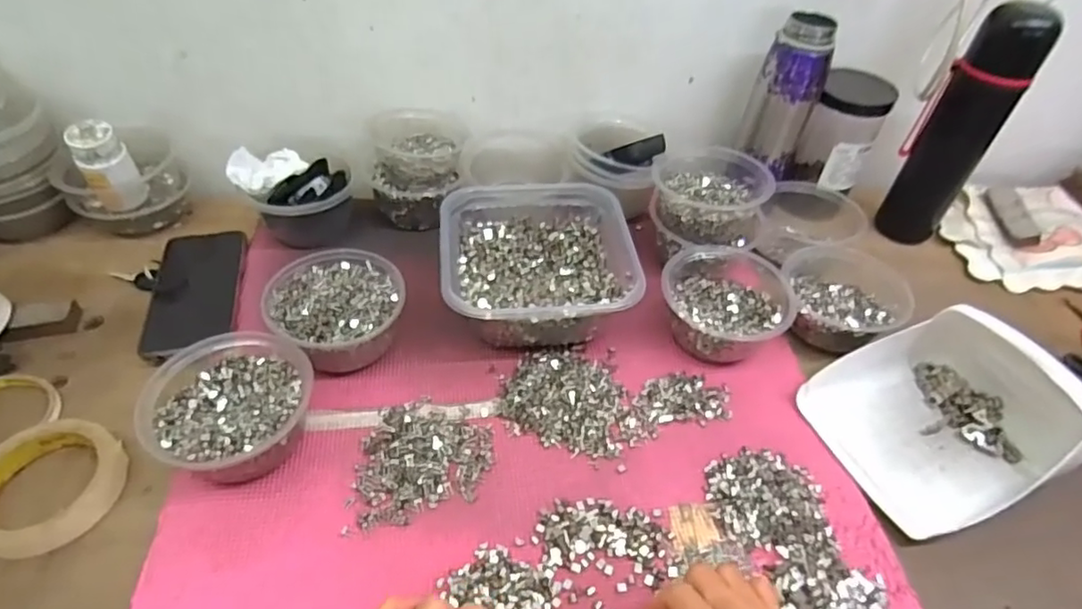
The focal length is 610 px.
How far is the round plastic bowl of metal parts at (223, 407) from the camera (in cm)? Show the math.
Edge pixels: (135, 408), (308, 407)
True size ~ 13.3 cm
Size in the image = sqrt((308 - 135)**2 + (408 - 407)**2) = 173 px
Distance = focal length * true size / size in the image = 610 * 13.3 / 173 = 46.9 cm
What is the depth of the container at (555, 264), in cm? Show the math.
Edge pixels: (439, 272), (645, 273)
True size ~ 19.7 cm
Size in the image = sqrt((645 - 439)**2 + (273 - 272)**2) = 206 px
Distance = focal length * true size / size in the image = 610 * 19.7 / 206 = 58.3 cm
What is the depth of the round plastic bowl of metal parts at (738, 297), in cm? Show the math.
Edge pixels: (666, 304), (799, 304)
True size ~ 12.5 cm
Size in the image = 799 - 666 = 133 px
Distance = focal length * true size / size in the image = 610 * 12.5 / 133 = 57.3 cm
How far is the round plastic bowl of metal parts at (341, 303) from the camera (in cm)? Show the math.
Edge pixels: (259, 305), (404, 305)
True size ~ 12.9 cm
Size in the image = 404 - 259 = 145 px
Distance = focal length * true size / size in the image = 610 * 12.9 / 145 = 54.3 cm
